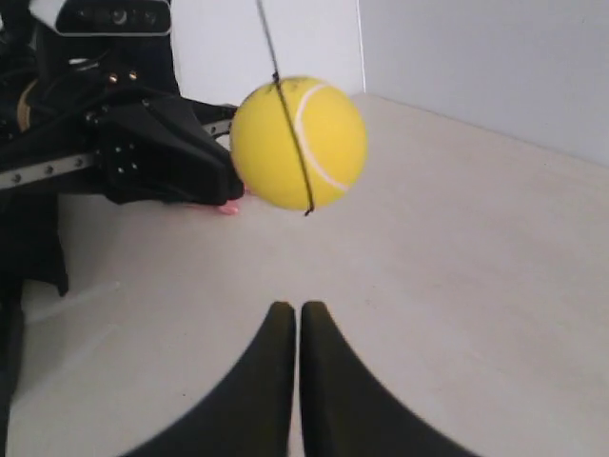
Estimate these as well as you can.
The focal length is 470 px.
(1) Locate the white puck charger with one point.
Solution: white puck charger not visible
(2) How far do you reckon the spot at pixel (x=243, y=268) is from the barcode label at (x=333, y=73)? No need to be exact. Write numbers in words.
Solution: not visible
(3) Please compute the straight-line distance between the spot at pixel (x=264, y=292) and the spot at pixel (x=24, y=246). No need to be exact. Write numbers in words.
Solution: twenty-nine centimetres
(4) What's the depth of the spot at pixel (x=199, y=430) in this frame? No need to be exact. Write numbers in words.
Solution: six centimetres
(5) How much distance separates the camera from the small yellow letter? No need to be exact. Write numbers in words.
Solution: not in frame
